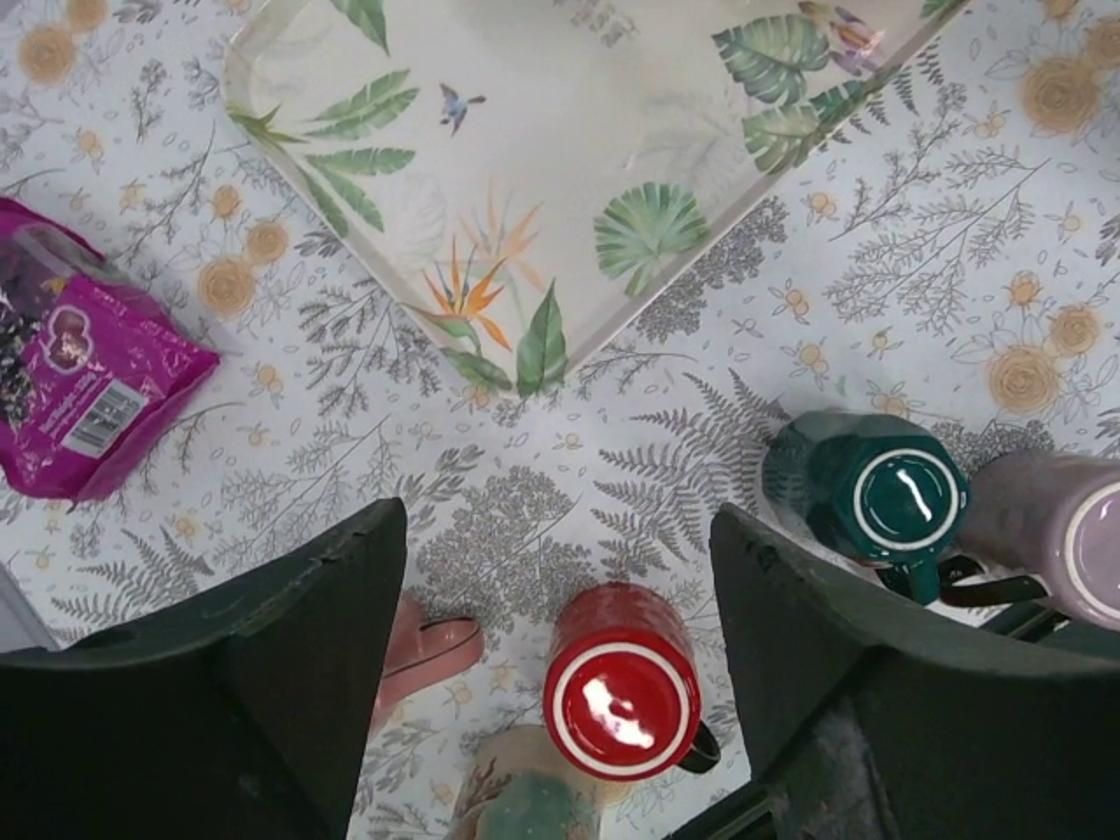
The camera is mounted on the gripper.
Determine the physical width of the green mug located at column 881, row 494.
Options: 44 mm | 27 mm | 17 mm | 70 mm
70 mm
Can you measure the red mug located at column 623, row 721 to the green mug located at column 881, row 494?
Options: 170 mm | 292 mm | 499 mm
170 mm
